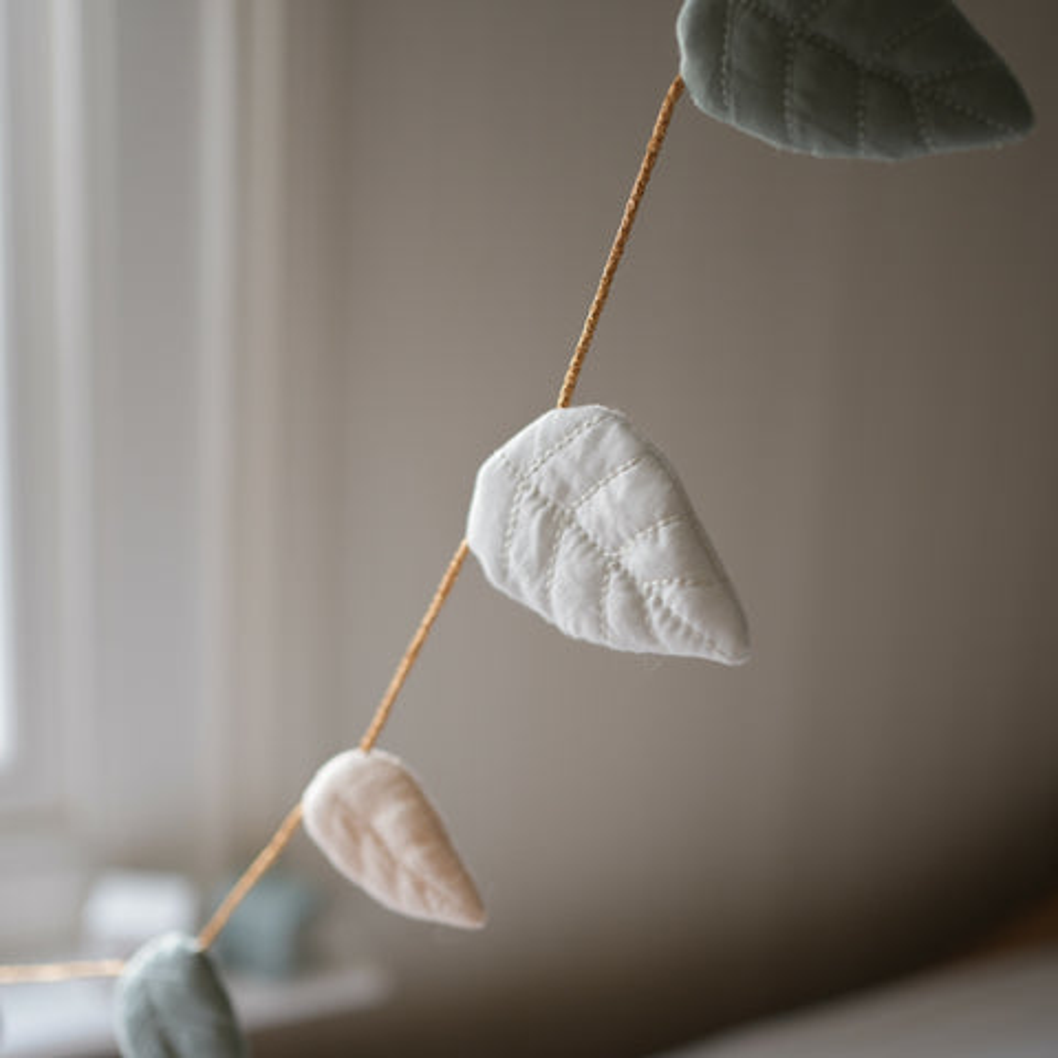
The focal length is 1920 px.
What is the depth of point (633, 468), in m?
0.618
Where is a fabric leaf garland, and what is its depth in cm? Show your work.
Pixel: (602, 538)
Edges: (499, 450), (743, 660)
Size in pixels = √((743 - 499)² + (660 - 450)²) = 322 px
Real size ≈ 10.5 cm
Distance from the camera = focal length · real size / size in pixels = 1920 · 10.5 / 322 = 62.6 cm
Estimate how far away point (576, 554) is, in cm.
62.9
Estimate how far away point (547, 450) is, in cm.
63.1
